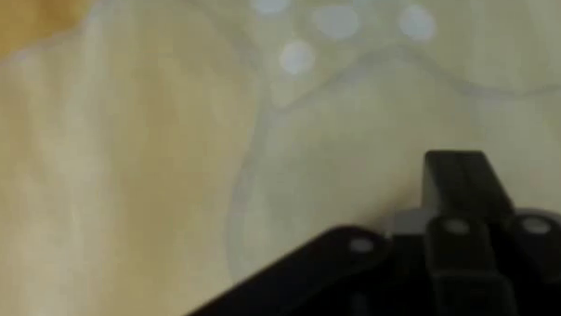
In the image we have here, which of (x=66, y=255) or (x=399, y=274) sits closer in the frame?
(x=399, y=274)

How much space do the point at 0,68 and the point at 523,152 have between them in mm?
168

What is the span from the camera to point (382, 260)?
0.117 meters

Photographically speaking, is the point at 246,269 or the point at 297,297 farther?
the point at 246,269

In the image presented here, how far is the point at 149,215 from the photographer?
8.28 inches

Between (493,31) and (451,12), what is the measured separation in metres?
0.016

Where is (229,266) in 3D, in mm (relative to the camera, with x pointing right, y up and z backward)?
(-15, -33, -213)

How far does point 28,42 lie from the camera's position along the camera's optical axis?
209 millimetres

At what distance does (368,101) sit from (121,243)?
8.9 cm

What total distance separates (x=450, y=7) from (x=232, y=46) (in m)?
0.075

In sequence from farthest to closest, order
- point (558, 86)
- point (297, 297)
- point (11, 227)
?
1. point (558, 86)
2. point (11, 227)
3. point (297, 297)

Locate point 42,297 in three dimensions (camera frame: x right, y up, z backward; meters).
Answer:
(-0.069, -0.040, -0.206)

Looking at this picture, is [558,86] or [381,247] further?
[558,86]

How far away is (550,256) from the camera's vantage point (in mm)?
115

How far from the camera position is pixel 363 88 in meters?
0.221

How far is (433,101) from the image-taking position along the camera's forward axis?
22.3cm

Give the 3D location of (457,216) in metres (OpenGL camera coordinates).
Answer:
(0.034, -0.011, -0.129)

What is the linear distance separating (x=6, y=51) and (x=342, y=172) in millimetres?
108

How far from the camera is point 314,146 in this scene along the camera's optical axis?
0.218m

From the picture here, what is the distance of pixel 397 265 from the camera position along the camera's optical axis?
0.123 m

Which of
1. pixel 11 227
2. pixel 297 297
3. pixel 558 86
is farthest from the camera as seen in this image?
pixel 558 86

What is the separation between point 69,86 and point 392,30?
0.341ft

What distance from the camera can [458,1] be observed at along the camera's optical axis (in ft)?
0.744
